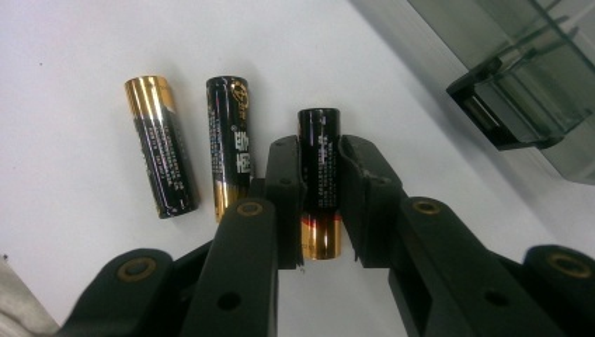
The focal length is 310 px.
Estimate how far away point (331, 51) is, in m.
0.11
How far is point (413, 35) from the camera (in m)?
0.10
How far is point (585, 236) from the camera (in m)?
0.10
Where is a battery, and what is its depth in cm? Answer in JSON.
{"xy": [148, 87], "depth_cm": 10.3}
